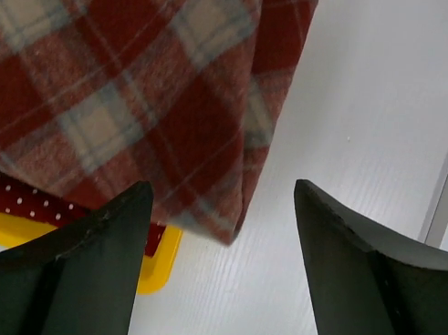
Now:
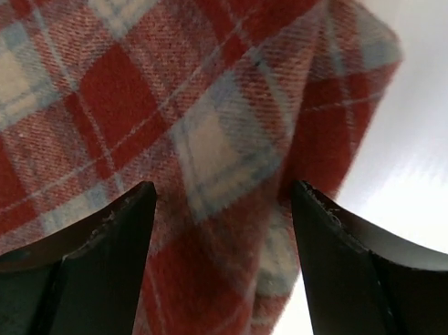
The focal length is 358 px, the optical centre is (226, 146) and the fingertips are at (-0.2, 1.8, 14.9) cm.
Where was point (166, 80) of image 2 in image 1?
out of view
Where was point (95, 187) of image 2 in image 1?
[106, 85]
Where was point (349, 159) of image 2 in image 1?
[299, 45]
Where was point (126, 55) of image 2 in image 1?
out of view
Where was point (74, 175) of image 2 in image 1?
[86, 80]
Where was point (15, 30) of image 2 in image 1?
out of view
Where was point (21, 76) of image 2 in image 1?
[37, 4]
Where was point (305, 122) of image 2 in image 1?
[266, 14]
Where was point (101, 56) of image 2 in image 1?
out of view
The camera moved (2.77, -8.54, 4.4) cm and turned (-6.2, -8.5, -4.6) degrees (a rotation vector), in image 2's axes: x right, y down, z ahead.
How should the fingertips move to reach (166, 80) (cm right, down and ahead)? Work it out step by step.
Match in image 1: out of view, so can't triangulate
Depth by eye ≈ 14.9 cm
Right of the camera = (x − centre x) × depth ÷ focal length = (166 − 226) × 14.9 ÷ 358 = -2.5 cm
Down from the camera = (y − centre y) × depth ÷ focal length = (80 − 146) × 14.9 ÷ 358 = -2.7 cm
From the fingertips = (right, down, depth) − fingertips = (-2.5, -2.7, 14.9) − (-0.2, 1.8, 14.9) = (-2.3, -4.5, 0.0) cm
If I closed now, would that point be between the fingertips? no
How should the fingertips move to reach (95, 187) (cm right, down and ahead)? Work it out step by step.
Match in image 1: (106, 85)
Lens distortion: small
Without the rotation = (106, 85) rotated by (6.2, 8.5, 4.6) degrees = (167, 40)
Disparity in y = 40 − 187 = -147 px
Pixels from centre = 40 − 146 = -106 px
Depth = (focal length × move down − pixels from centre × move ahead) ÷ disparity = (358 × (-8.54) − (-106) × 4.4) ÷ (-147) = (-3057.32 − (-466.4)) ÷ (-147) = -2590.92 ÷ (-147) = 17.6 cm
Right of the camera = (x − centre x) × depth ÷ focal length = (95 − 226) × 17.6 ÷ 358 = -6.4 cm
Down from the camera = (y − centre y) × depth ÷ focal length = (187 − 146) × 17.6 ÷ 358 = 2.0 cm
From the fingertips = (right, down, depth) − fingertips = (-6.4, 2.0, 17.6) − (-0.2, 1.8, 14.9) = (-6.2, 0.2, 2.7) cm
If I closed now, would that point be between the fingertips? no
